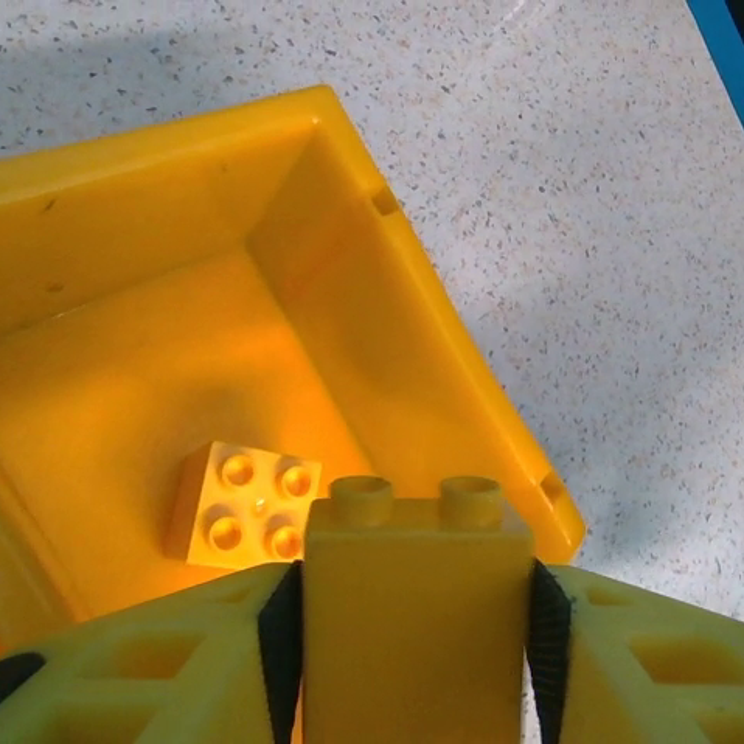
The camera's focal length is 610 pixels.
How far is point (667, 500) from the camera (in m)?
0.295
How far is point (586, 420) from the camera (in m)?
0.281
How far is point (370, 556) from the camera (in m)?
0.084
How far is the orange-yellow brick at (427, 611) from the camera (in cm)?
8.7
